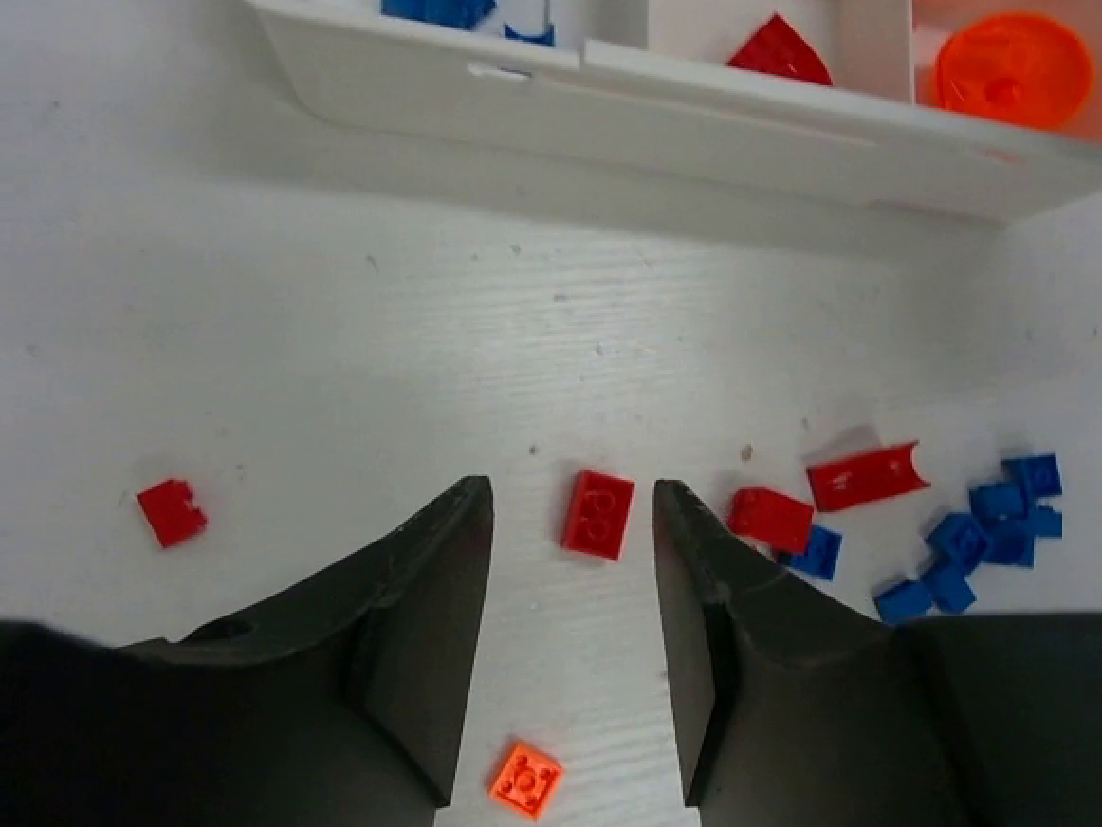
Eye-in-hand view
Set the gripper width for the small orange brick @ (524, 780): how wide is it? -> 1.7 cm
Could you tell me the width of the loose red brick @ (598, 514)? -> 1.8 cm
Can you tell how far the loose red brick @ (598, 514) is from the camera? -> 21.8 cm
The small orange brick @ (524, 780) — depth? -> 20.8 cm
